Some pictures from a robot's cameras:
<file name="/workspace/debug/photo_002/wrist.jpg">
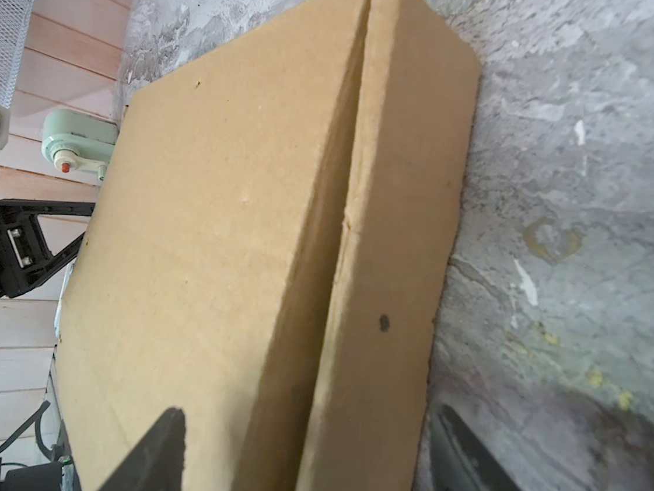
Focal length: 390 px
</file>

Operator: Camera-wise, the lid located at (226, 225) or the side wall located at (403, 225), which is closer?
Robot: The side wall.
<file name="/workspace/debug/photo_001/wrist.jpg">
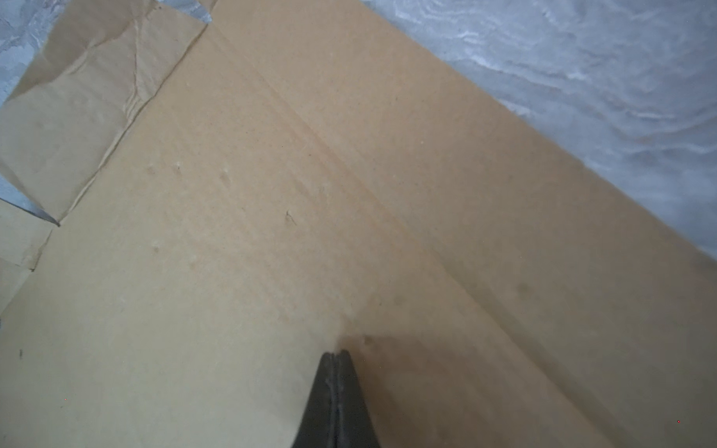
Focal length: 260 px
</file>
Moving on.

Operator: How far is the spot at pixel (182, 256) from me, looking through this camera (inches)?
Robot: About 4.9in from the camera.
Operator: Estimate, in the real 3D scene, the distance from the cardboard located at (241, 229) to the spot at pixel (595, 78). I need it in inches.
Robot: ~5.6in
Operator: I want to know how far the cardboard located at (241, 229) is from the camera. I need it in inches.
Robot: 4.6in.
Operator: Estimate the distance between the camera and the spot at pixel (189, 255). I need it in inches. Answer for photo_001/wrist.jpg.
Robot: The depth is 4.8in.
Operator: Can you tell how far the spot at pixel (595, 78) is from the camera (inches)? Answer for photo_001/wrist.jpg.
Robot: It's about 3.7in away.
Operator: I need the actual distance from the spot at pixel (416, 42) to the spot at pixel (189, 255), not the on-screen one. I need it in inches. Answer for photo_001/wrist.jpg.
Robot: It comes to 5.4in.
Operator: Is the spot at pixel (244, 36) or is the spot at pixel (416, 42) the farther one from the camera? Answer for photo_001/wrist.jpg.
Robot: The spot at pixel (244, 36) lies farther out.
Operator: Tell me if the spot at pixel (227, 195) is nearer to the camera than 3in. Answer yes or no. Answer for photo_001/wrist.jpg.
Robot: no
